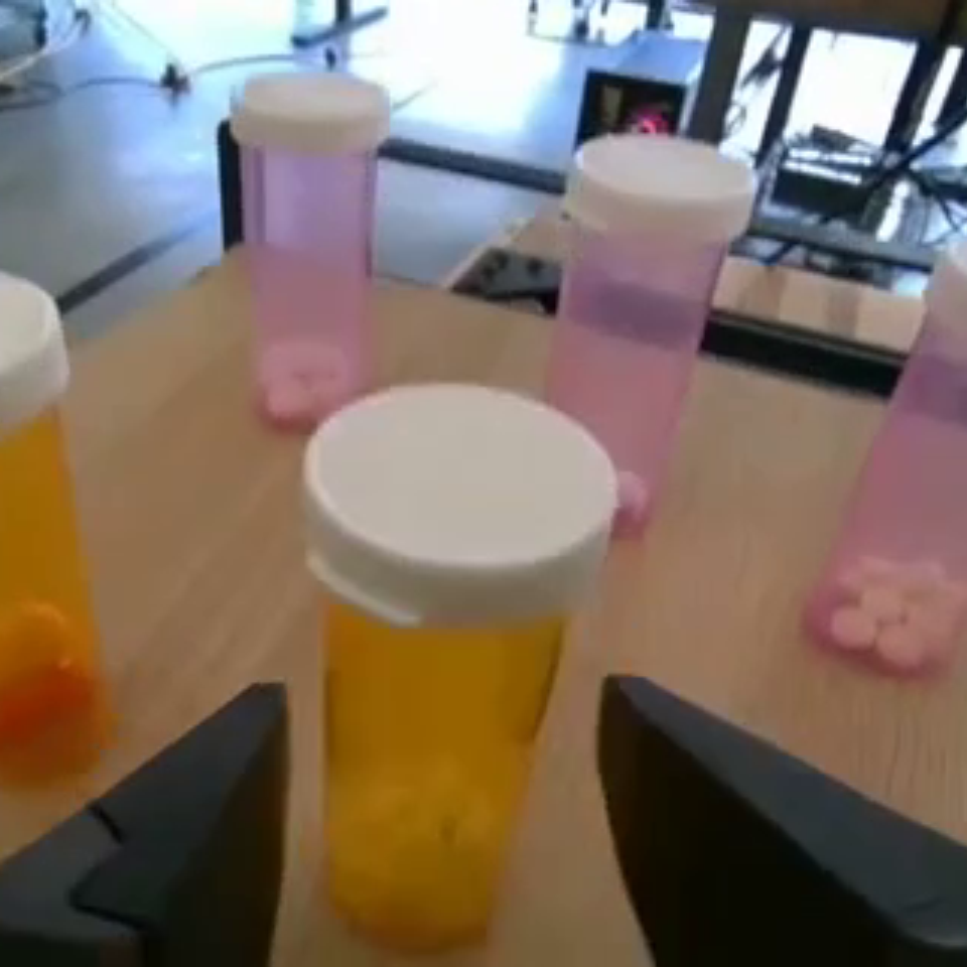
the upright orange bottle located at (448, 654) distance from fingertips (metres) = 0.033
